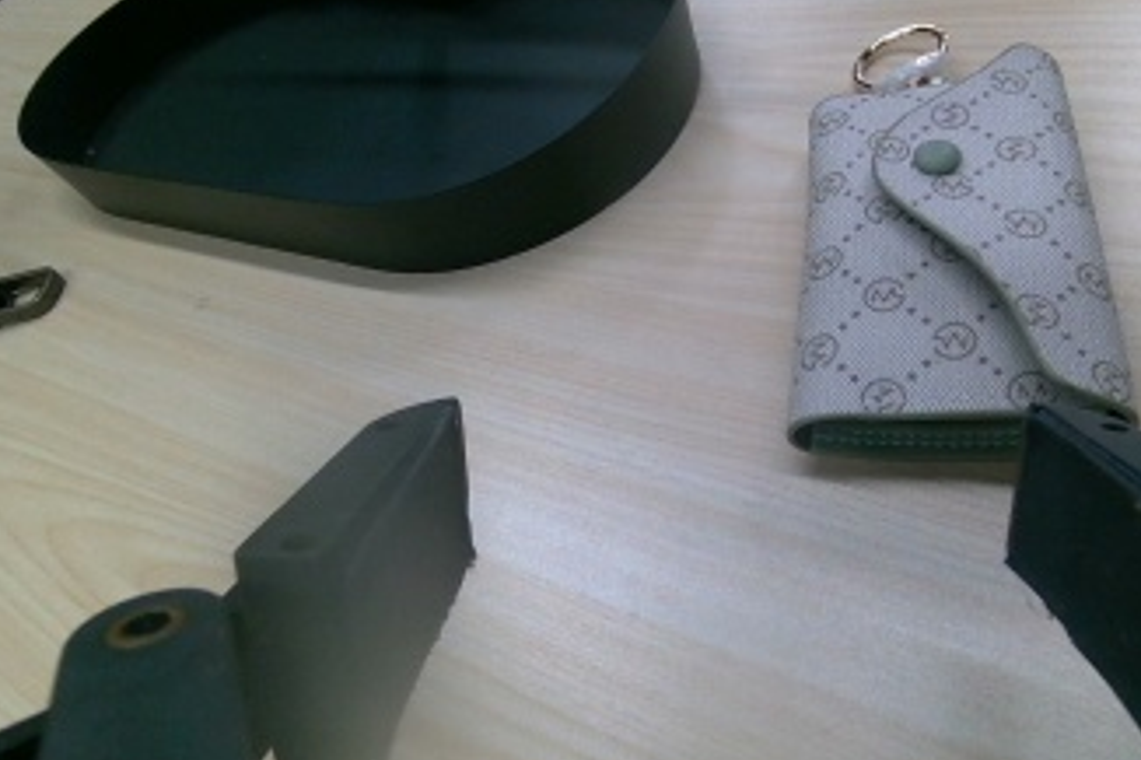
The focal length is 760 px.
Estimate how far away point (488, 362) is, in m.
0.208
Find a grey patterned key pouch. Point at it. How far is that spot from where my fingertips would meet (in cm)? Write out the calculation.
Where the fingertips would meet: pixel (730, 439), depth ≈ 11.2 cm
Grey patterned key pouch: pixel (957, 327), depth ≈ 15.3 cm
Forward = object depth - fingertip depth = 15.3 - 11.2 = 4.1 cm
Right of the fingertips ≈ 4.9 cm
Down from the fingertips ≈ -2.0 cm
Total distance = √(forward² + right² + down²) = √(4.1² + 4.9² + (-2.0)²) = 6.7 cm
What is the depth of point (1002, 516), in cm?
15.1
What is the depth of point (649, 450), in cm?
18.0
